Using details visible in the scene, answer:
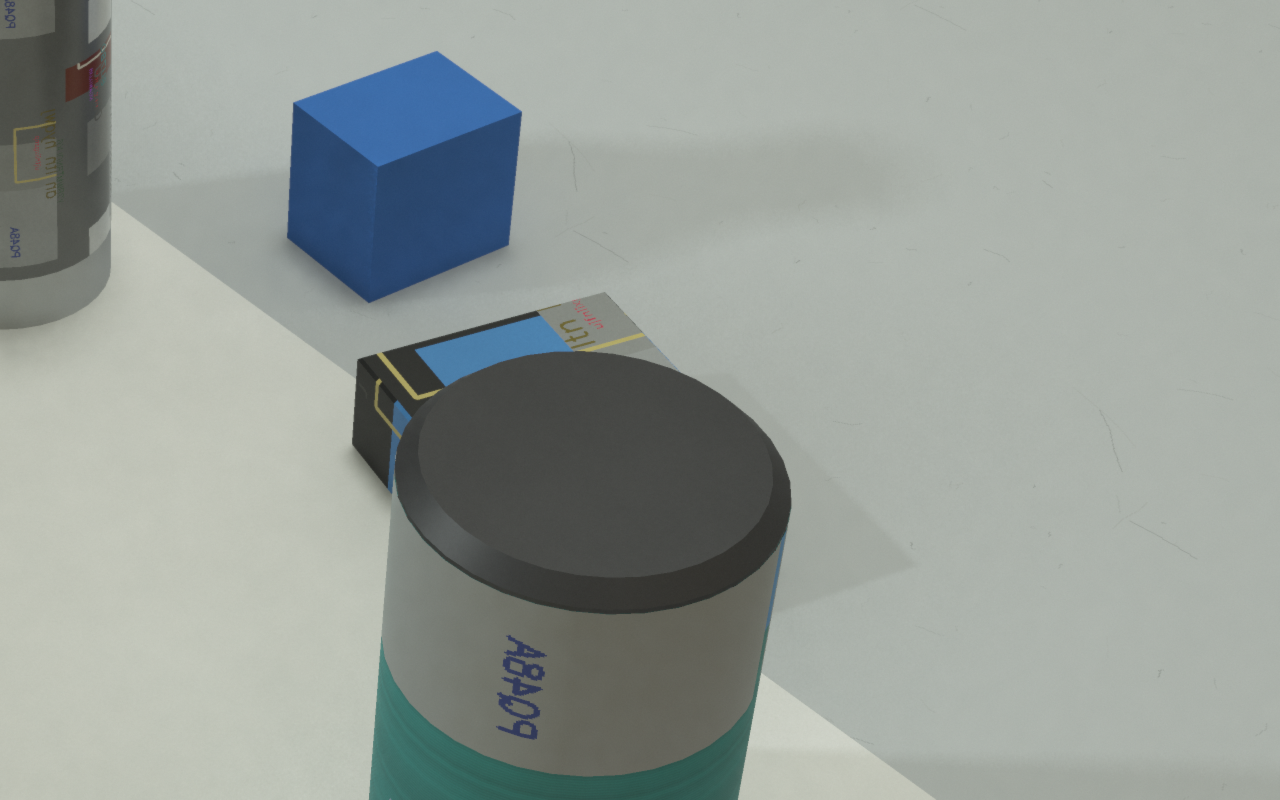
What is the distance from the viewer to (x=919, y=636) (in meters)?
0.69

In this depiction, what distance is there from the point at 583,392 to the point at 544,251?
233 mm

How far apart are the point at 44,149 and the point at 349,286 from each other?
3.73 inches

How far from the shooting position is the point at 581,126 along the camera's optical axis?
33.43 inches

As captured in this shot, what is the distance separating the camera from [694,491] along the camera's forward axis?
1.803 ft

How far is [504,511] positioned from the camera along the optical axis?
53.9 centimetres

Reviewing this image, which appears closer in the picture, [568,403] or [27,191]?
[568,403]

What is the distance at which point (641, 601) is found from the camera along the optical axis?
1.734 ft

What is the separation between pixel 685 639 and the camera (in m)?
0.54

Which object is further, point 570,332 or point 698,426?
point 570,332

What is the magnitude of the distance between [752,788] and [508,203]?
20.6cm

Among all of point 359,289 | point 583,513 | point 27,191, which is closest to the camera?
point 583,513

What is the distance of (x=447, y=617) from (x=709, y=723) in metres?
0.06

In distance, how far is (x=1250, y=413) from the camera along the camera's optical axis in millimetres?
776

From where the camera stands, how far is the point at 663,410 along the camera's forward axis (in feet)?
1.86

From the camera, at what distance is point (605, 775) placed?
55.3cm

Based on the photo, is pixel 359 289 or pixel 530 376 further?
pixel 359 289

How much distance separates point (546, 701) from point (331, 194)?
257 mm

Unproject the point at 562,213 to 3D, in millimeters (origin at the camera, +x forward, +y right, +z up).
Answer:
(814, -21, 51)

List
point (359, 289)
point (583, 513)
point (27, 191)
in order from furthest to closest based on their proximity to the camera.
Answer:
point (359, 289)
point (27, 191)
point (583, 513)

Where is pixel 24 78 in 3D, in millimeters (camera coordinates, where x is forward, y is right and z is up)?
(701, -144, 75)

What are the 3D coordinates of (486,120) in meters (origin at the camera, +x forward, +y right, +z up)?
(0.768, -0.039, 0.072)

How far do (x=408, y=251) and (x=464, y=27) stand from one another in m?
0.13
